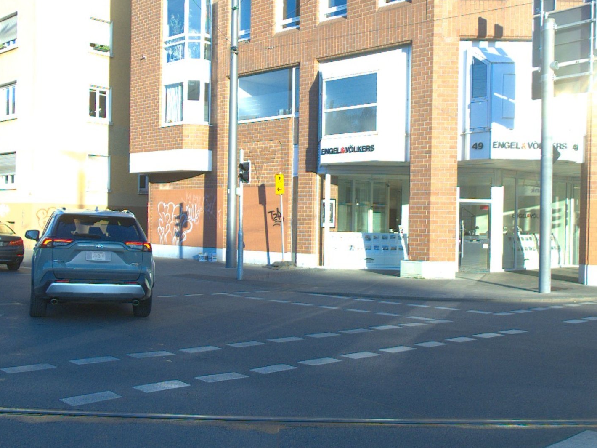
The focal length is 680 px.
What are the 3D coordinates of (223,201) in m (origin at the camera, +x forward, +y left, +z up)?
(25.27, 2.80, 0.81)

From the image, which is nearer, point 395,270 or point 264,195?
point 395,270

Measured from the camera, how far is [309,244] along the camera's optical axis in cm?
2236

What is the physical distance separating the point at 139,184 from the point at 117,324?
27.4m

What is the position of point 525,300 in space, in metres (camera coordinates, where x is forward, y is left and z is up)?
(14.75, -4.87, -1.58)

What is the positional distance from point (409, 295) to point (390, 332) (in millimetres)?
5908

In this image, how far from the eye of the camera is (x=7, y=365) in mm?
6825

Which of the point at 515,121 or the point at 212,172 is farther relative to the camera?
the point at 212,172

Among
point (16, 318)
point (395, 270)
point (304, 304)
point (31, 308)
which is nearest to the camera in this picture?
point (16, 318)

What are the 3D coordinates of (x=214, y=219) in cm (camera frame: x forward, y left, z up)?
(2559, 318, 15)

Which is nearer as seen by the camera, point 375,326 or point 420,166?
point 375,326

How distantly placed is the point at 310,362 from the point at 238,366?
2.61 feet

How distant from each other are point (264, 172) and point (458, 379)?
17.7 m

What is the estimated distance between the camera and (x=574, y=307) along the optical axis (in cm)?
1369

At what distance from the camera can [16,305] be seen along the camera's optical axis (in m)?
11.7

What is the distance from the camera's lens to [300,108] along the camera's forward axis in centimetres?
2262

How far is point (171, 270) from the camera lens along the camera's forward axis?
21.8 metres

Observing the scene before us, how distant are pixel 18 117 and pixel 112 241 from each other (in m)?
26.6

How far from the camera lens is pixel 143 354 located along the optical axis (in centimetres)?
763

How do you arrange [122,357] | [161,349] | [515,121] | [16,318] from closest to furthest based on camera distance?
1. [122,357]
2. [161,349]
3. [16,318]
4. [515,121]

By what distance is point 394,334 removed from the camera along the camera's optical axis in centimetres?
953

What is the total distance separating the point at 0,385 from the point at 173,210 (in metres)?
21.5

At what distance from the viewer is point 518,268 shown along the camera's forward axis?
890 inches
